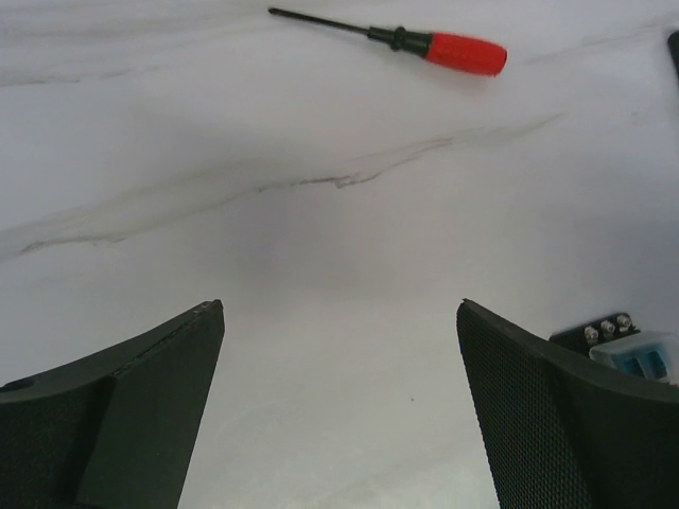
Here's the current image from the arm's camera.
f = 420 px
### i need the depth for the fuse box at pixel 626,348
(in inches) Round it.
11in

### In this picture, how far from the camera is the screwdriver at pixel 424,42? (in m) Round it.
0.28m

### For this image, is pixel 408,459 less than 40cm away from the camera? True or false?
true

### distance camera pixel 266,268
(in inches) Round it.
10in

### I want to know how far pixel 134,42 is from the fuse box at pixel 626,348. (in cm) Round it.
37cm

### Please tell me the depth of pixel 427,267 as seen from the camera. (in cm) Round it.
27cm

